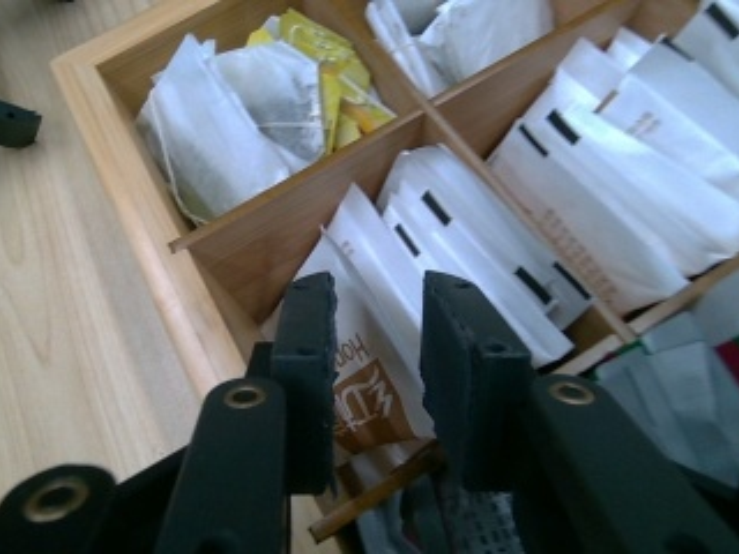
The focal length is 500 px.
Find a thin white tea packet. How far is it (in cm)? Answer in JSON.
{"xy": [428, 176], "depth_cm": 12.0}
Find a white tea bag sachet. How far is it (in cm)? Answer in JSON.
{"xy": [269, 72], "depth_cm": 14.2}
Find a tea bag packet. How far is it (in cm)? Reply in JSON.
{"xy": [728, 51], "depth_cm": 11.7}
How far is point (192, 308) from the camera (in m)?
0.11
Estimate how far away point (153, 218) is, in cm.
12.2
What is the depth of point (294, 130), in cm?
14.2
